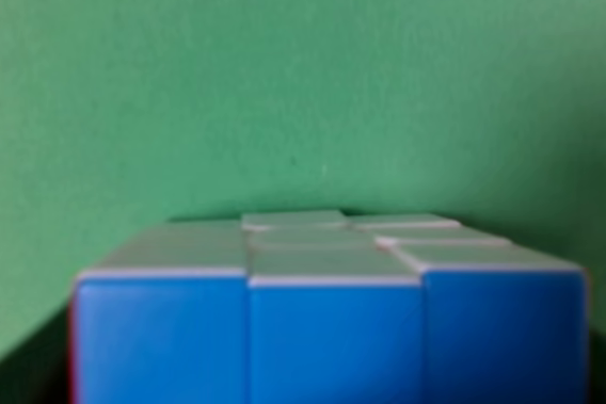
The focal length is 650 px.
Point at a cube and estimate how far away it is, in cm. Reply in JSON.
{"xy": [336, 326], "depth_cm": 7.2}
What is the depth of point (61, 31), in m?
0.12
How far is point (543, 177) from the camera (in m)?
0.13
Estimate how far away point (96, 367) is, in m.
0.07
